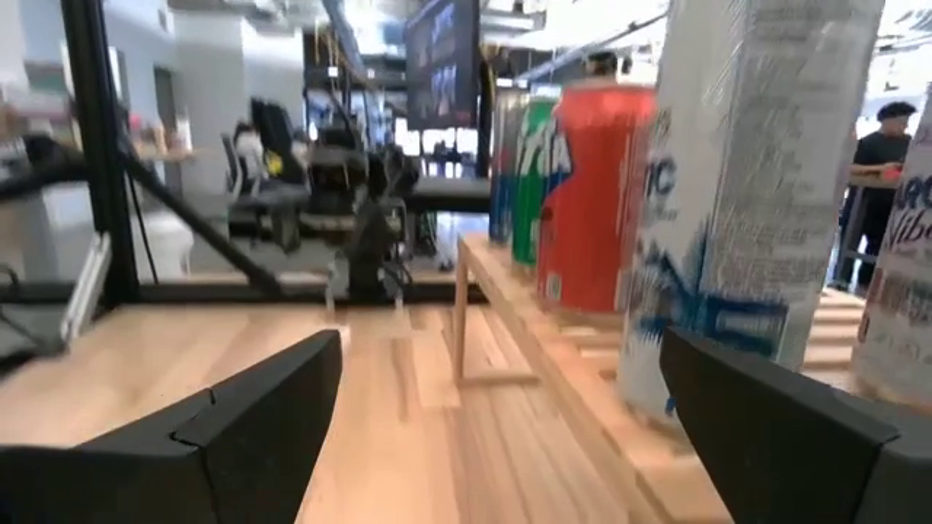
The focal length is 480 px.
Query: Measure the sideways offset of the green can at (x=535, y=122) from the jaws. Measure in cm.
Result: right 3.7
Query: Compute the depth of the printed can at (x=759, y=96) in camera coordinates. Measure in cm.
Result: 13.7
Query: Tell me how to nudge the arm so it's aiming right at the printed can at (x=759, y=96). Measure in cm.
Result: right 7.6, up 5.3
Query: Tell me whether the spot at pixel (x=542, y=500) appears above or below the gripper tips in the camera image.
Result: below
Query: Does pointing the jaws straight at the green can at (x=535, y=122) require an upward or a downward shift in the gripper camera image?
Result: up
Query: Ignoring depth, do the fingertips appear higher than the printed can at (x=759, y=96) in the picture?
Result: no
